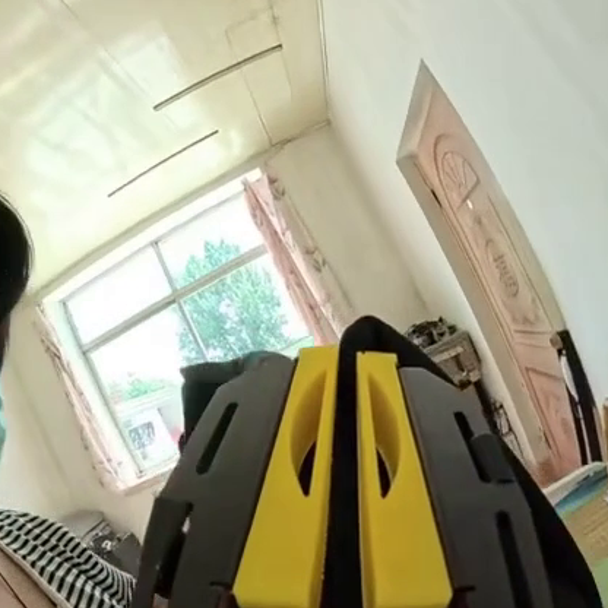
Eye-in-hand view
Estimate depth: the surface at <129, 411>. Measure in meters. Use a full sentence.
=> In camera coordinates, the surface at <129, 411> has a depth of 4.10 metres.
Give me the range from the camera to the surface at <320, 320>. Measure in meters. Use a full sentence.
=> The range from the camera to the surface at <320, 320> is 3.47 metres.
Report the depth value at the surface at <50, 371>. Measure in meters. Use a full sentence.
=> From where the picture was taken, the surface at <50, 371> is about 4.04 metres away.
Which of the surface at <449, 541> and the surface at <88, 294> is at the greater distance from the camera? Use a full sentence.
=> Depth comparison of the surface at <449, 541> and the surface at <88, 294>: the farther is the surface at <88, 294>.
